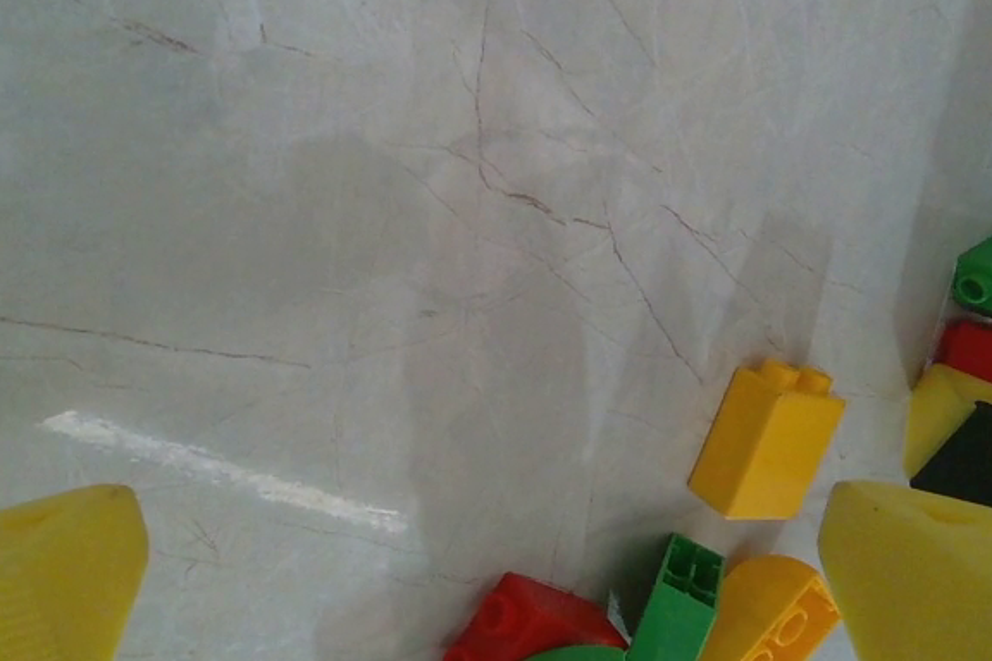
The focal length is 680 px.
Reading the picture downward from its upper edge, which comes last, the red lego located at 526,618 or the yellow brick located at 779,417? the red lego
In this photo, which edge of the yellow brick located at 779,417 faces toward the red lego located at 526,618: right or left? left
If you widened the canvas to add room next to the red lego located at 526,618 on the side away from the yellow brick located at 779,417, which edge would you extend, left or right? left
